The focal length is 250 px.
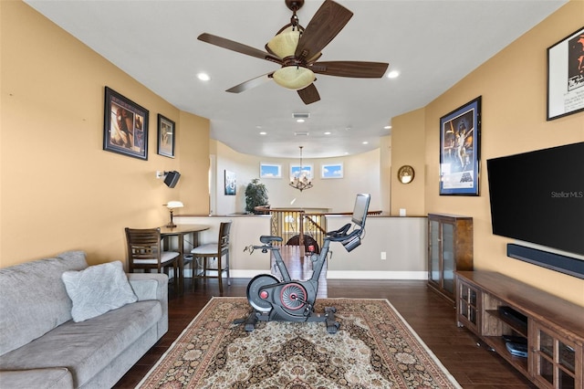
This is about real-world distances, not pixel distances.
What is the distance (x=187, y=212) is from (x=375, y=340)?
3622mm

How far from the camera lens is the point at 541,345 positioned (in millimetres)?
1689

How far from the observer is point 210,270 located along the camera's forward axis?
164 inches

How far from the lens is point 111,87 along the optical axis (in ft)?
9.46

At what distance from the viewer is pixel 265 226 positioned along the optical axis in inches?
169

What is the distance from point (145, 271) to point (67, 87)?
7.65ft

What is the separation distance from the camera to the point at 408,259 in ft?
13.8

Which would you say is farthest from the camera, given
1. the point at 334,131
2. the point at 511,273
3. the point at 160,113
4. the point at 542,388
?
the point at 334,131

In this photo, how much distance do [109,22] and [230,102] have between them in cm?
185

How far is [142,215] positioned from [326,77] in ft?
10.3

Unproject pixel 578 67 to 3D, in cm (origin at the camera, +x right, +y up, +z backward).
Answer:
(218, 97, -188)

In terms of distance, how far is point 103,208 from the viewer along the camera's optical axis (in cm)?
281

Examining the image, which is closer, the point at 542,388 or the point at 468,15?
the point at 542,388

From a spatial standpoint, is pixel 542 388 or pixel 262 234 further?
pixel 262 234

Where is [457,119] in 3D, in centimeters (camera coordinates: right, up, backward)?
(226, 103, -337)

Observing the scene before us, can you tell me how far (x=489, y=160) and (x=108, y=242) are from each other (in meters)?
4.28

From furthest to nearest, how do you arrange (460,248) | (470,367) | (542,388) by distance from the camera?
(460,248) > (470,367) > (542,388)

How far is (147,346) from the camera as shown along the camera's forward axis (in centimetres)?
212

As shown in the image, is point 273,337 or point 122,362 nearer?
point 122,362

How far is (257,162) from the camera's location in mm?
10477

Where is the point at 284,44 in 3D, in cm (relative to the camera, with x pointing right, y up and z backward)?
(-5, 106, -175)

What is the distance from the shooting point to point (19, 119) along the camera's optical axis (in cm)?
197

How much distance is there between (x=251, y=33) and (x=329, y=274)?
11.8ft
